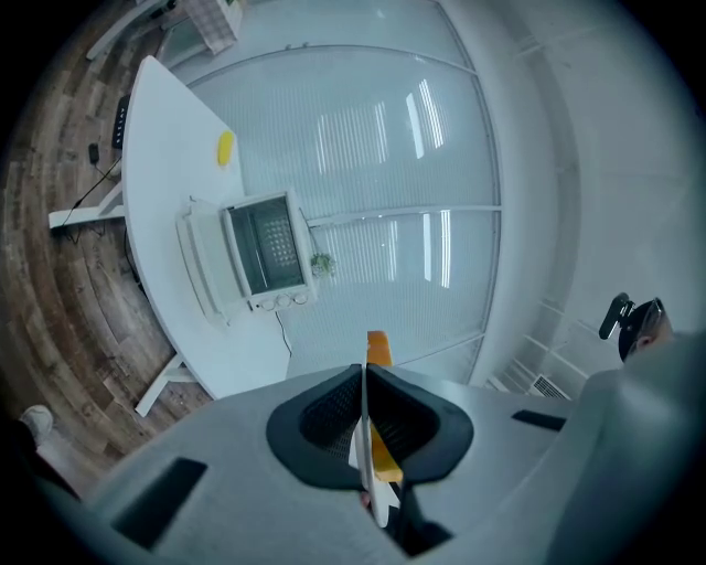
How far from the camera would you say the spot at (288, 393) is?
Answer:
roughly 6.7 cm
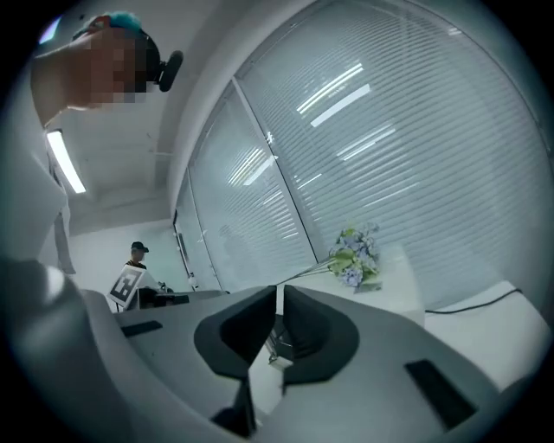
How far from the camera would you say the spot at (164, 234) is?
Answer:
roughly 269.9 cm
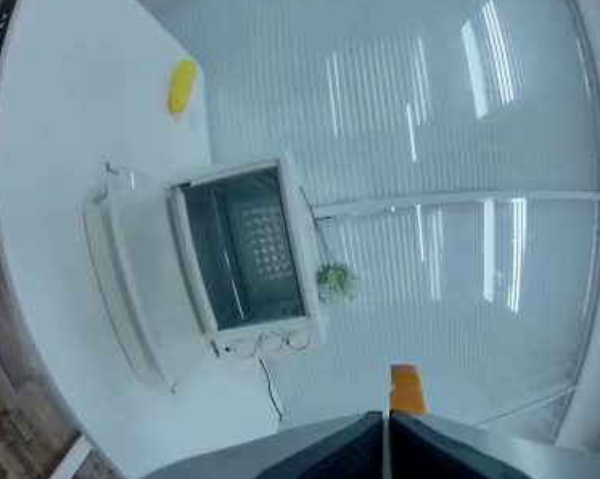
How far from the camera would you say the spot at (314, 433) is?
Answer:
roughly 7.3 cm
